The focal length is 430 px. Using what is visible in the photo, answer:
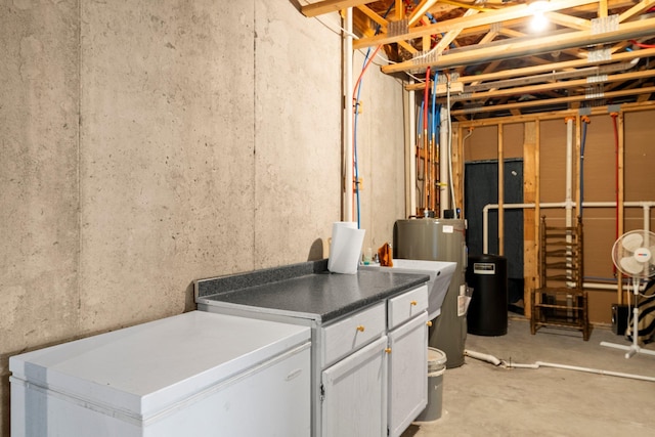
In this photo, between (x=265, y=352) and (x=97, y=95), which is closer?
(x=265, y=352)

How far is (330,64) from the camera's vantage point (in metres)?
2.80

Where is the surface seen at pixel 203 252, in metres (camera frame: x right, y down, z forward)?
(-0.52, 0.14, 1.83)

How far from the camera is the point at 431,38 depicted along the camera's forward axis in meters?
3.72

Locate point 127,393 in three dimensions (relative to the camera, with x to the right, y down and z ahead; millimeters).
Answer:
(-419, 366, 908)

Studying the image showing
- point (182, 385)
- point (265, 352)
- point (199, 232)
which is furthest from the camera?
point (199, 232)

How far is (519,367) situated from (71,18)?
150 inches

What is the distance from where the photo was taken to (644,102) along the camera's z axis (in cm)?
479

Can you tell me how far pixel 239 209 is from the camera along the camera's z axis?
2021mm

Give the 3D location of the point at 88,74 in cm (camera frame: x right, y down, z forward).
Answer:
(-77, -47, 140)

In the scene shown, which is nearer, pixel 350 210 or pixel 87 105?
pixel 87 105

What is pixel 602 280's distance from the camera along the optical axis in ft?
16.4

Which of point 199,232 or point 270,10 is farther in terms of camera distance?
point 270,10

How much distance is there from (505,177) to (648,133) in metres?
1.55

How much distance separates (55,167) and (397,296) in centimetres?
149

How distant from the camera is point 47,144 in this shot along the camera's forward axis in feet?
4.25

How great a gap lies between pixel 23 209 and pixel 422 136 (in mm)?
3782

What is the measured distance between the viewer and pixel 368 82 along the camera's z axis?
3410 mm

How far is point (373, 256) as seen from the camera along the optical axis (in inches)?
127

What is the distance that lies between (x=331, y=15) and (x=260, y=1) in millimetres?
818

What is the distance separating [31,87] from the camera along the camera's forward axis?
1.26m

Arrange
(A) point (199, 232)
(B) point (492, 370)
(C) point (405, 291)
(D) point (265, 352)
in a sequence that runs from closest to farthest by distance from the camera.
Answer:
(D) point (265, 352), (A) point (199, 232), (C) point (405, 291), (B) point (492, 370)

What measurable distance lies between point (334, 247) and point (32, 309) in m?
1.53
